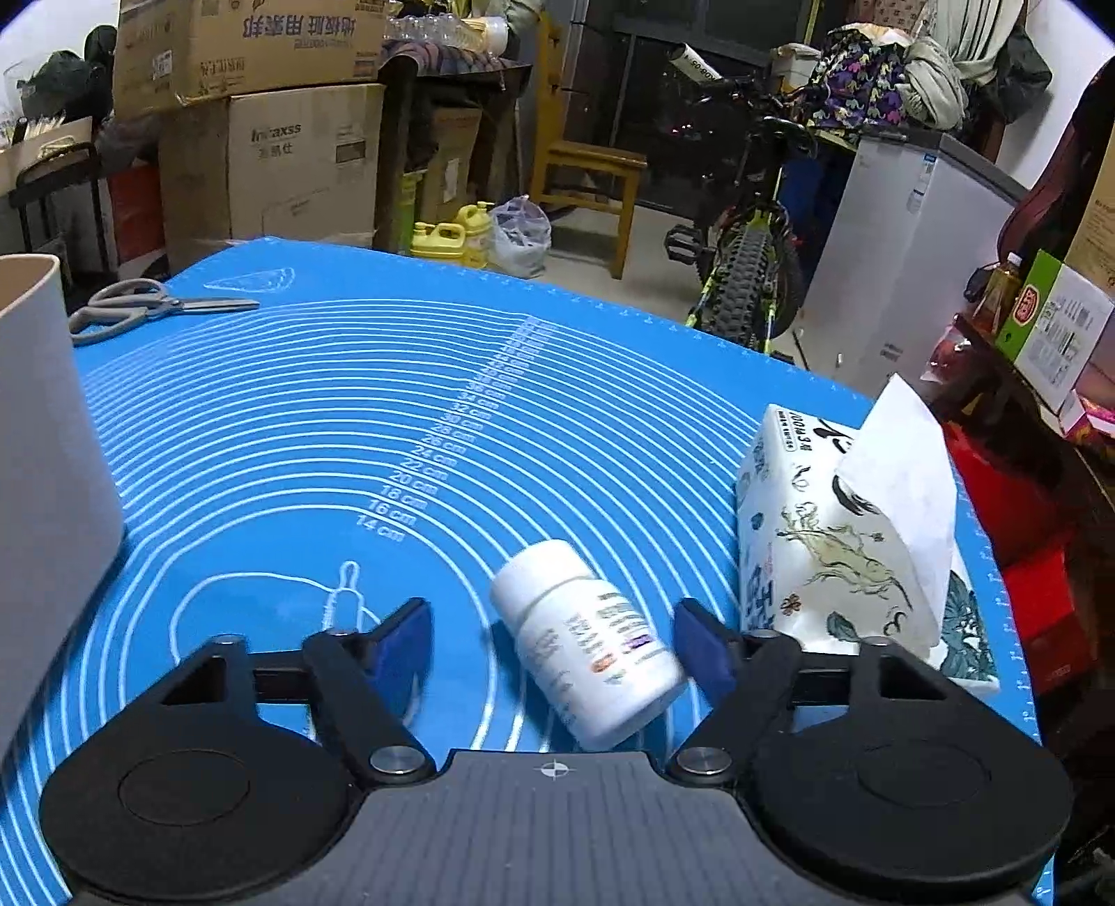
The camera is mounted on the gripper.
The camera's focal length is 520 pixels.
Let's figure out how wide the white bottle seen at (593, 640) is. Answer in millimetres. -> Just about 35 millimetres.
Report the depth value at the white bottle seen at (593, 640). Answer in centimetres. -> Maybe 13.1 centimetres.
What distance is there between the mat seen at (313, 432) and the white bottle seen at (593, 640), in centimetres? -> Straight line: 17.2 centimetres.
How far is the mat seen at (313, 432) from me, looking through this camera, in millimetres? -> 229 millimetres.
